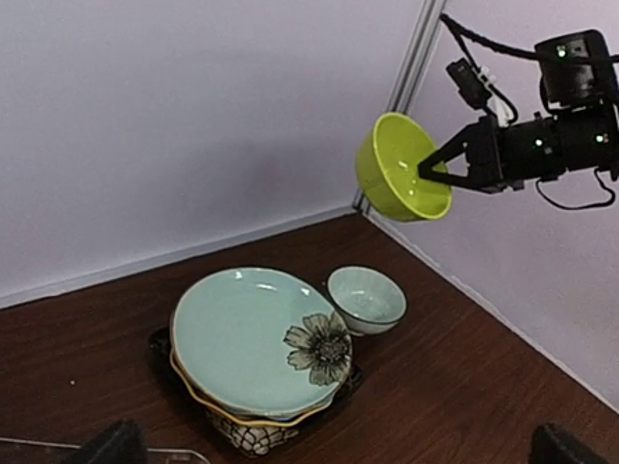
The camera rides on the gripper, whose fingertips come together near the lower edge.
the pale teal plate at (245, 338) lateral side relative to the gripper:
left
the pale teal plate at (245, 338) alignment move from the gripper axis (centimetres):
9.9 left; 23.9 down
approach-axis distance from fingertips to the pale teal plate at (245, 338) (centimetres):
32.7
